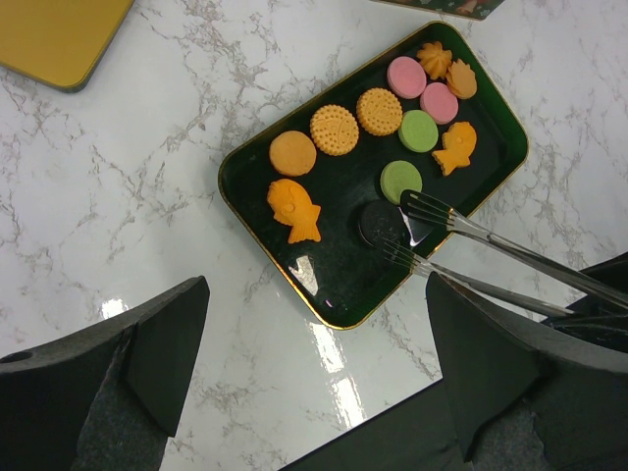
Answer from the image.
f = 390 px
Question: In the direction the gripper is pointing, how far off is the black gold-rimmed tray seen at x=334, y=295? In inches, please. Number only.
Answer: 4.0

Question: In the direction the gripper is pointing, how far off is the orange fish? In inches, please. Number only.
Answer: 5.8

Question: how far sideways is the orange fish from the tool tip
In inches, please. Number only. Use signs: + is left.
Answer: 0.7

Question: Whether the black gold-rimmed tray is to the gripper's right. Answer yes or no.
Answer: yes

